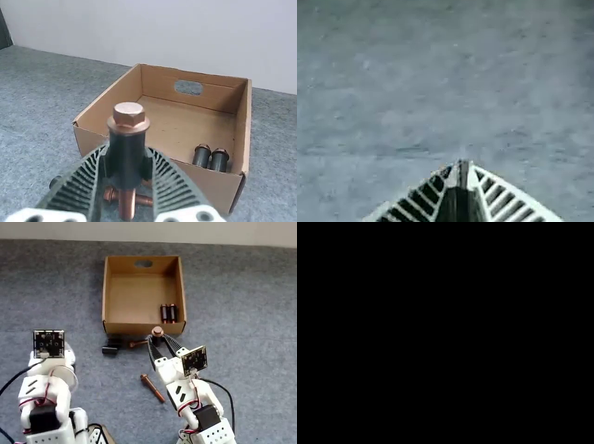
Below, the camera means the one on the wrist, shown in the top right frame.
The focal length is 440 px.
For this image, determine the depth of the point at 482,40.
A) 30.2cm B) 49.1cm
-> A
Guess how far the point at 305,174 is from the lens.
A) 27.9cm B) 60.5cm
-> A
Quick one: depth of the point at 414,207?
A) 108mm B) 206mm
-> A
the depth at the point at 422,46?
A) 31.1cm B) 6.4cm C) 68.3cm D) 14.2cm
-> A
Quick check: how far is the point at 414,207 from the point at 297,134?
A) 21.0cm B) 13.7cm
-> A
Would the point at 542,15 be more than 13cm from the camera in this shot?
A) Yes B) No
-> A
